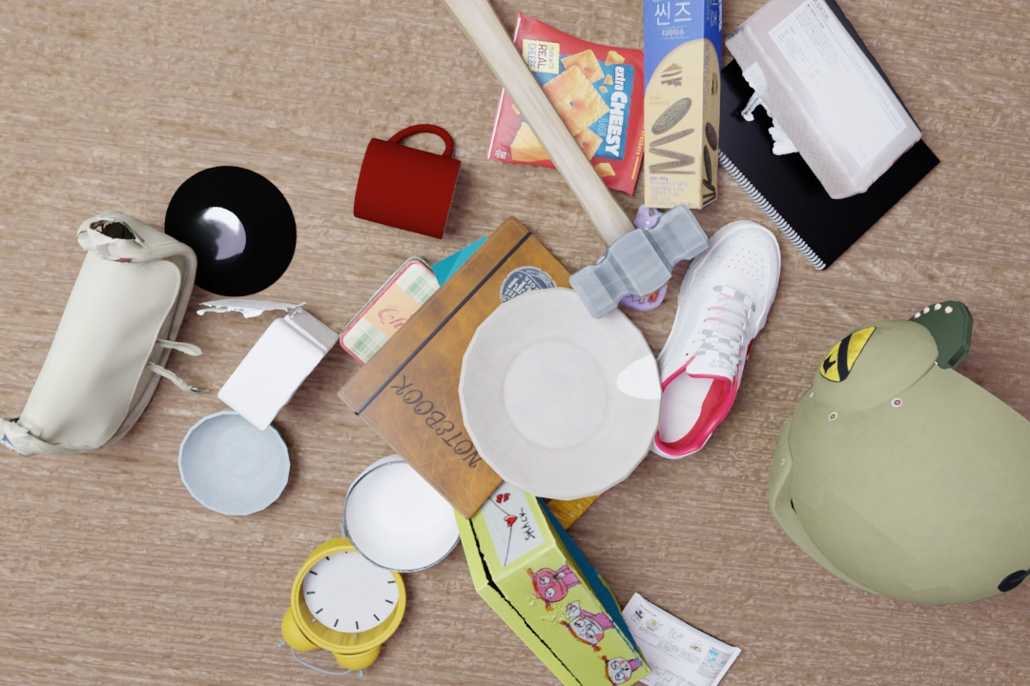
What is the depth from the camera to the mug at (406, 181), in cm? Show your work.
Opposite edges: (426, 123), (398, 228)
Actual span across the view ≈ 9.9 cm
Apparent span = √((426 − 398)² + (228 − 123)²) = 109 px
Focal length ≈ 880 px
Distance from the camera = focal length × actual span / apparent span = 880 × 9.9 / 109 = 79.9 cm
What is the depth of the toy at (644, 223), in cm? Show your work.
Opposite edges: (658, 209), (640, 311)
Actual span across the view ≈ 9.8 cm
Apparent span = √((658 − 640)² + (311 − 209)²) = 104 px
Distance from the camera = focal length × actual span / apparent span = 880 × 9.8 / 104 = 82.9 cm
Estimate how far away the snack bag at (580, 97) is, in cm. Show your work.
Opposite edges: (498, 97), (643, 134)
Actual span across the view ≈ 13.5 cm
Apparent span = √((643 − 498)² + (134 − 97)²) = 150 px
Distance from the camera = focal length × actual span / apparent span = 880 × 13.5 / 150 = 79.2 cm
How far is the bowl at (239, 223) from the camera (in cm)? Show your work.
Opposite edges: (164, 232), (297, 232)
Actual span across the view ≈ 12.2 cm
Apparent span = 297 − 164 = 133 px
Distance from the camera = focal length × actual span / apparent span = 880 × 12.2 / 133 = 80.7 cm
